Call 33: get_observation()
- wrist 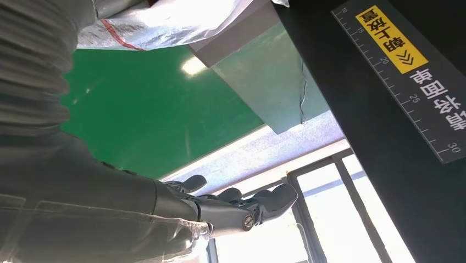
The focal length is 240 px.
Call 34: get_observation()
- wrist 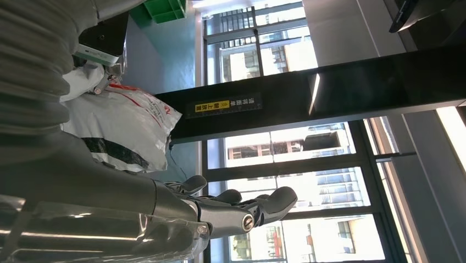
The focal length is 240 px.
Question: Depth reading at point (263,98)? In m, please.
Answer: 0.615 m

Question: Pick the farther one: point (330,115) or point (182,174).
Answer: Point (182,174)

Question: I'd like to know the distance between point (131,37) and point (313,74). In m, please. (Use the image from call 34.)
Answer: 0.461 m

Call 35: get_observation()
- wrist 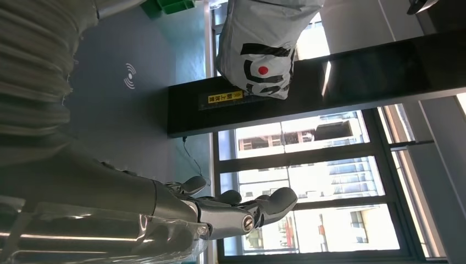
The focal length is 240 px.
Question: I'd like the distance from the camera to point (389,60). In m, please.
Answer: 0.547 m

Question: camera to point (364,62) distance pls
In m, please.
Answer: 0.564 m

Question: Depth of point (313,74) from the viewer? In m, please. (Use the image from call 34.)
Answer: 0.606 m

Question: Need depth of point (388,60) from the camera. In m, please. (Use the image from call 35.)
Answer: 0.548 m

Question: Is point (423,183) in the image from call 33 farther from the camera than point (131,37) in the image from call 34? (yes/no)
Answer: No

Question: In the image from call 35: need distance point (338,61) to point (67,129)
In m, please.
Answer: 0.581 m

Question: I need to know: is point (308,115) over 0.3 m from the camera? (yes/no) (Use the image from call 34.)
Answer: Yes

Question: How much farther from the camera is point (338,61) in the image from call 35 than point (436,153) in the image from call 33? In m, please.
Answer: 0.383 m

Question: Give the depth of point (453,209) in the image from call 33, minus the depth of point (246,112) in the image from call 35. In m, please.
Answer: -0.428 m

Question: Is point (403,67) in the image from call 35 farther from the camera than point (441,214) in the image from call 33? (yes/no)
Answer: Yes

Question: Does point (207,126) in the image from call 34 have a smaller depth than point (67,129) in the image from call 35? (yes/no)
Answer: No

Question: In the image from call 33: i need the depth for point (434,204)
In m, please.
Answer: 0.190 m

